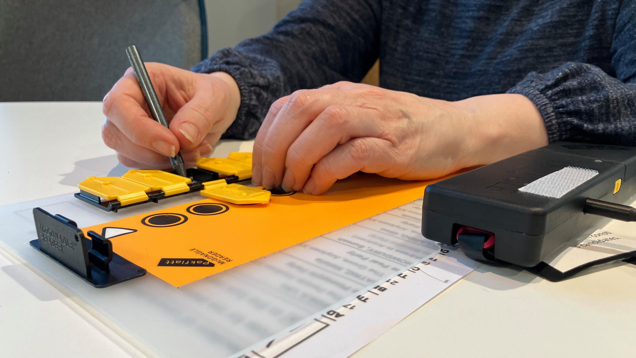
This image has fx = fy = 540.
[INFO] breadth of the metal pen (m): 0.01
[INFO] depth of the orange plastic overlay (m): 0.29
[INFO] longest extent of the black plastic clip (m): 0.05
[INFO] nearer of the metal pen and the black plastic clip: black plastic clip
